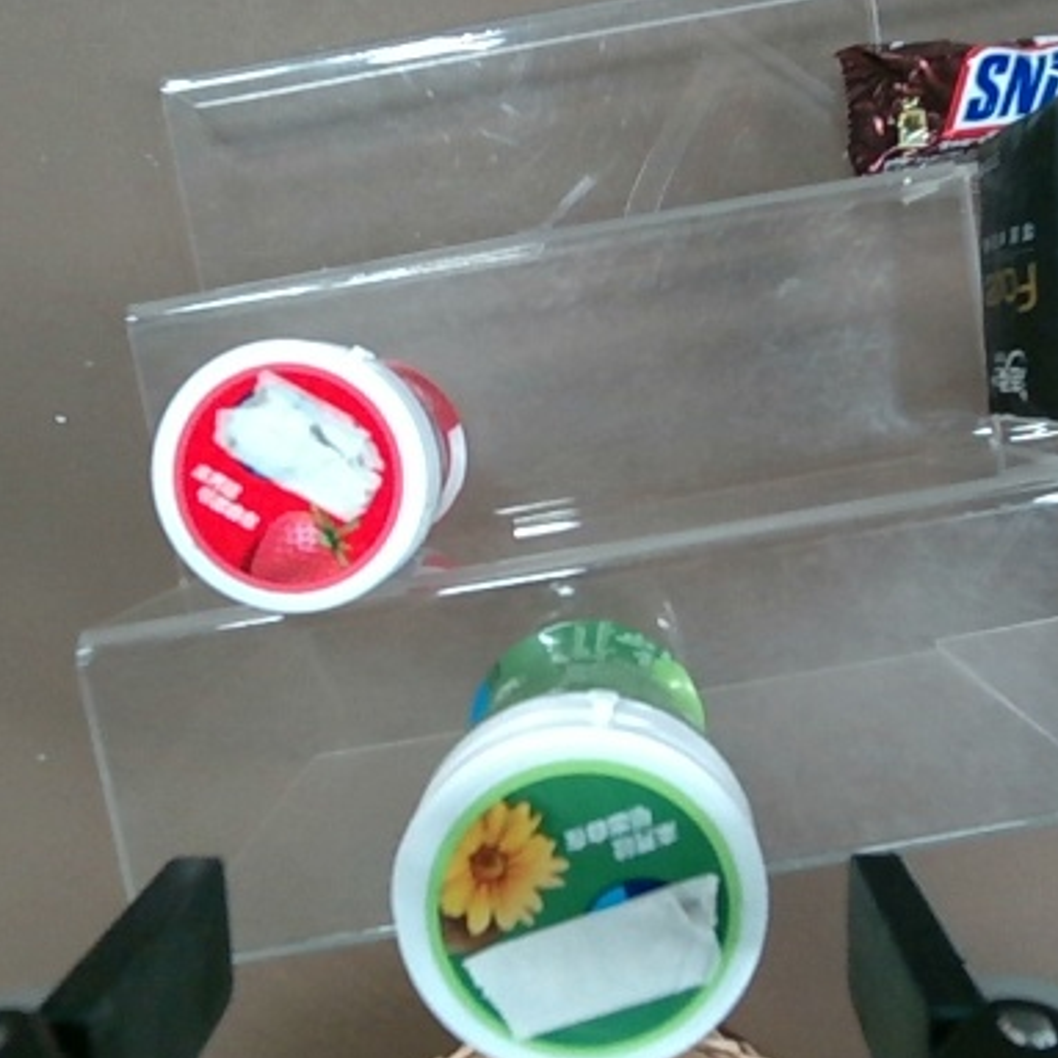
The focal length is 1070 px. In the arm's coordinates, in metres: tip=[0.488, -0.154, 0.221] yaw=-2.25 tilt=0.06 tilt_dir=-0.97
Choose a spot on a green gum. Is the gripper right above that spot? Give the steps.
Green gum: at (578, 877)
Going straight down, the gripper lands at: (542, 867)
Error right in the picture ≈ 0.006 m
Error up in the picture ≈ -0.001 m
Picture right, in the arm's axes = (cos(yaw), sin(yaw)) = (cos(-2.25), sin(-2.25)) = (-0.628, -0.778)
Picture up, in the arm's axes = (-sin(yaw), cos(yaw)) = (0.778, -0.628)
Move = error right × picture right + error up × picture up = 0.006 × (-0.628, -0.778) + (-0.001) × (0.778, -0.628) = (-0.005, -0.004) m
New position = tip + move = (0.488, -0.154) + (-0.005, -0.004) = (0.483, -0.158) m
Distance to move = √((-0.005)² + (-0.004)²) = 0.006 m
Lined up (within 0.02 m)? 0.006 < 0.02, so yes
